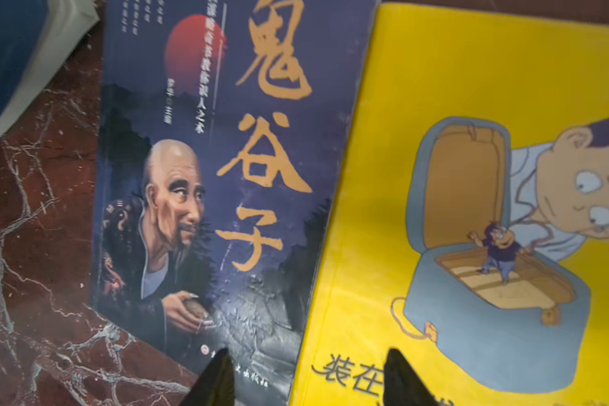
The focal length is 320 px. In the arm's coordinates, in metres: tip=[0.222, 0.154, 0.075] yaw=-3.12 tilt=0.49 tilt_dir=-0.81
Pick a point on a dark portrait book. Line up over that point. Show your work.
Dark portrait book: at (239, 16)
Where the gripper would land: (349, 286)
Offset right in the picture: about -0.052 m
Offset up in the picture: about 0.116 m
Picture right, in the arm's axes = (cos(yaw), sin(yaw)) = (cos(-3.12), sin(-3.12)) = (-1.000, -0.022)
Picture up, in the arm's axes = (-sin(yaw), cos(yaw)) = (0.022, -1.000)
Move = offset right * picture right + offset up * picture up = -0.052 * (-1.000, -0.022) + 0.116 * (0.022, -1.000) = (0.055, -0.115) m
New position = tip + move = (0.222, 0.154) + (0.055, -0.115) = (0.277, 0.039) m
Length of the move = sqrt(0.055^2 + (-0.115)^2) = 0.127 m
Lined up to begin with (within 0.02 m)? 0.127 >= 0.02, so no
